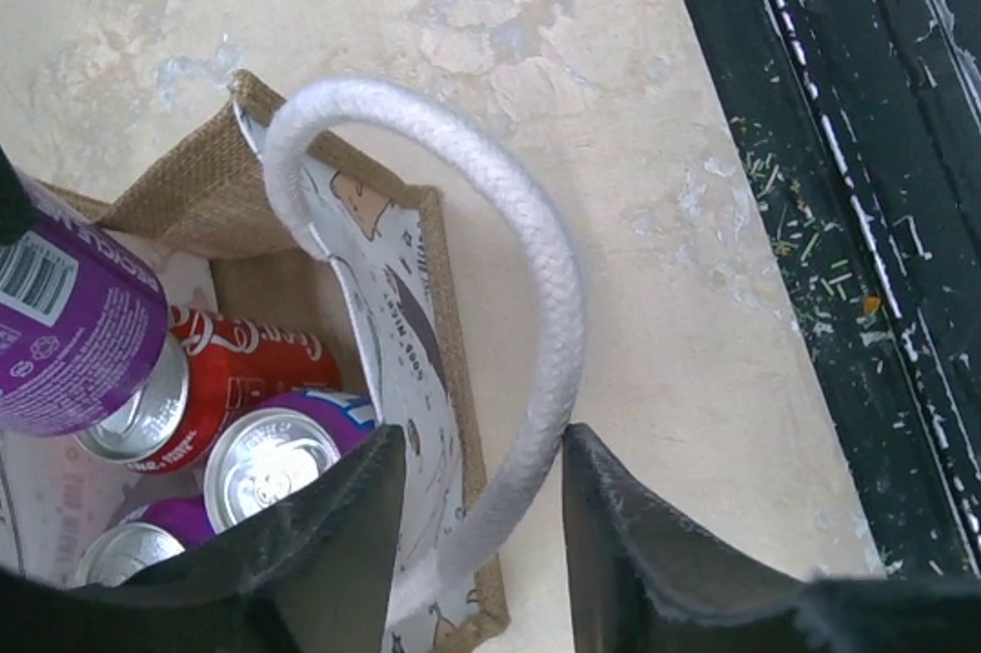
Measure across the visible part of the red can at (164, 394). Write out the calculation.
Actual span ≈ 9.0 cm
Opposite edges: (81, 438), (286, 331)
Span in pixels = √((286 - 81)² + (438 - 331)²) = 231 px
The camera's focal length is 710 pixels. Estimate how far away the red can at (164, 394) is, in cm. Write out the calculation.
Distance from the camera = focal length · actual span / span in pixels = 710 · 9.0 / 231 = 27.7 cm
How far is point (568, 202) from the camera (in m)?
0.347
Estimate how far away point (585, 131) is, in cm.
34.9
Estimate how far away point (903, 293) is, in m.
0.307
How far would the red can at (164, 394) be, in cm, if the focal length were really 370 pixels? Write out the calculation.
Distance from the camera = focal length · actual span / span in pixels = 370 · 9.0 / 231 = 14.4 cm
